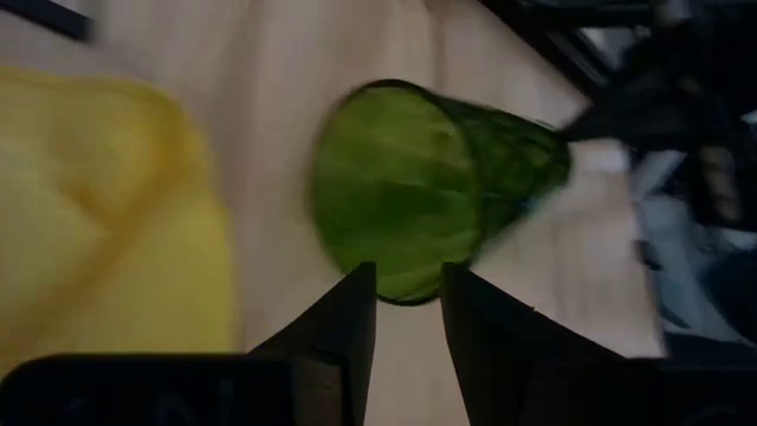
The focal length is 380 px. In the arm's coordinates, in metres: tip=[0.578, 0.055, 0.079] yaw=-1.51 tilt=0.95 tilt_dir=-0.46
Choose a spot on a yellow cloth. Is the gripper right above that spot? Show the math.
Yellow cloth: pixel (96, 213)
Spot straight below the gripper: (300, 322)
Gap right in the picture: about -0.079 m
Gap up in the picture: about 0.015 m
Picture right, in the arm's axes = (cos(yaw), sin(yaw)) = (cos(-1.51), sin(-1.51)) = (0.061, -0.998)
Picture up, in the arm's axes = (-sin(yaw), cos(yaw)) = (0.998, 0.061)
Move = gap right * picture right + gap up * picture up = -0.079 * (0.061, -0.998) + 0.015 * (0.998, 0.061) = (0.010, 0.080) m
New position = tip + move = (0.578, 0.055) + (0.010, 0.080) = (0.588, 0.135) m
Distance to move = sqrt(0.010^2 + 0.080^2) = 0.081 m
Lined up (within 0.02 m)? 0.081 >= 0.02, so no
